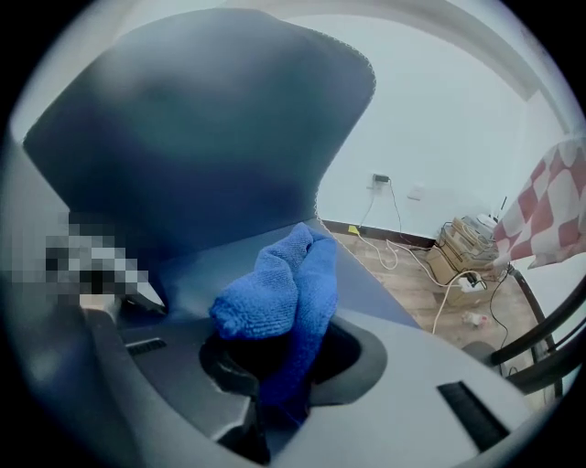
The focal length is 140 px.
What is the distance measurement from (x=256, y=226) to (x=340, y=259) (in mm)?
125

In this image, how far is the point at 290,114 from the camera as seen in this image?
118mm

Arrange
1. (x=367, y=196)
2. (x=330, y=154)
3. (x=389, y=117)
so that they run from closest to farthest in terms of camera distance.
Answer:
(x=330, y=154) → (x=389, y=117) → (x=367, y=196)

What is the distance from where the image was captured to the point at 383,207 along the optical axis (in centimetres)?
75.4

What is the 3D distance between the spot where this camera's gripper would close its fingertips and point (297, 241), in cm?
4.7

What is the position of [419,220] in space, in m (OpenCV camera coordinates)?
(0.799, -0.082, 0.717)

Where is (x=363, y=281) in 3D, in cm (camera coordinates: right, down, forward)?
(7.7, 5.6, 14.4)

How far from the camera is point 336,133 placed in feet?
0.498

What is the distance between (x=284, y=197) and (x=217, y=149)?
104 mm

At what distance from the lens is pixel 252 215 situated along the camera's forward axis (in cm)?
18.4

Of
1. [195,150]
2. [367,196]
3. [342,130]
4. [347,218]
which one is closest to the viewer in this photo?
[195,150]

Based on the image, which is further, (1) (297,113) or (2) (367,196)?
(2) (367,196)

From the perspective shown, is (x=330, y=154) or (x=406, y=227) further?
(x=406, y=227)

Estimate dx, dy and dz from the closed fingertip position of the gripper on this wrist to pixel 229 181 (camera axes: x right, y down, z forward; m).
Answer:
(-0.069, -0.112, 0.037)

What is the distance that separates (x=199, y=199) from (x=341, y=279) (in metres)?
0.189

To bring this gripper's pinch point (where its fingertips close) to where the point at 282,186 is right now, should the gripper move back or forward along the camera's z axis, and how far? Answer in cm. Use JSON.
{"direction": "forward", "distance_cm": 7.1}

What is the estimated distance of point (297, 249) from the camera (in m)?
0.107

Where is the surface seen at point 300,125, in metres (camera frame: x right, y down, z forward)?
(0.005, -0.120, 0.130)

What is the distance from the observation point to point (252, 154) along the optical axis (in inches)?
5.31

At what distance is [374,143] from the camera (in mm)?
575

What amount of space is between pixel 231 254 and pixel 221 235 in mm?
32

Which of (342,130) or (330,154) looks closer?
(342,130)

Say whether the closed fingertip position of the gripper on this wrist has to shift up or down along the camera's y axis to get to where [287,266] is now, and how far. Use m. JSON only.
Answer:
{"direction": "up", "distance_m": 0.030}

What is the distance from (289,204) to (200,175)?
12.2 centimetres

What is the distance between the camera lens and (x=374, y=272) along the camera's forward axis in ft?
2.222

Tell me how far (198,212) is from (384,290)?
0.239 m

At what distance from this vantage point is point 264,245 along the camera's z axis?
18.7 cm
